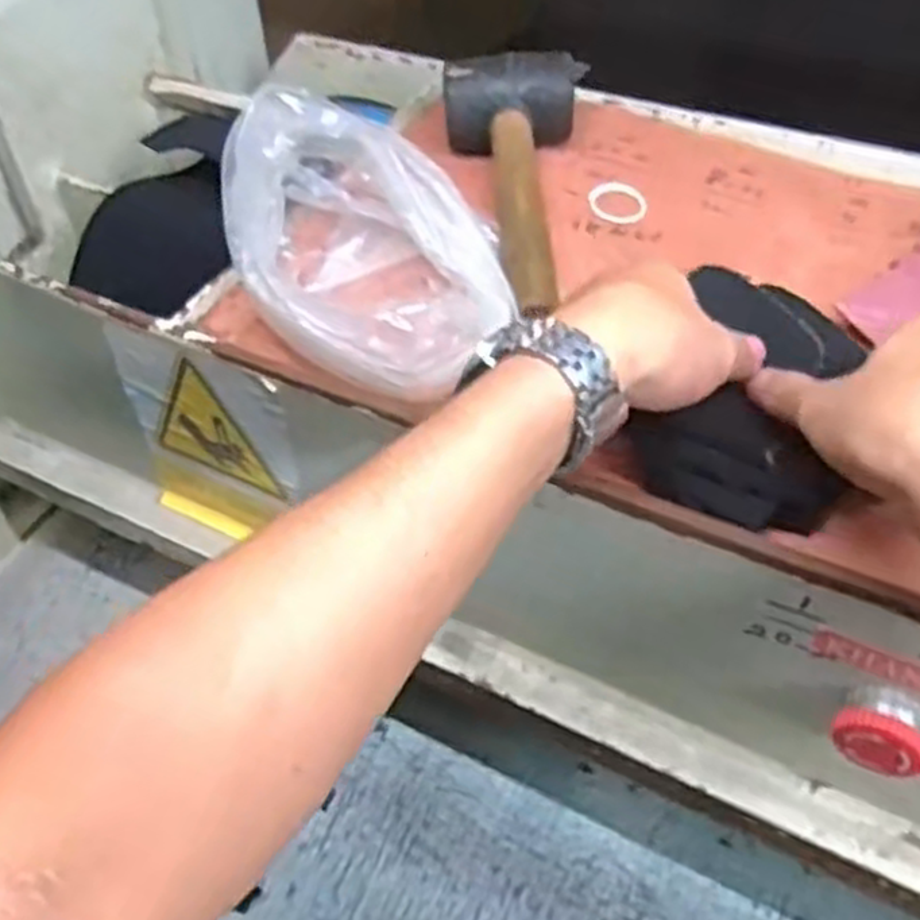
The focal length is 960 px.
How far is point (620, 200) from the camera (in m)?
0.604
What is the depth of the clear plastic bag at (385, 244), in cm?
52.7
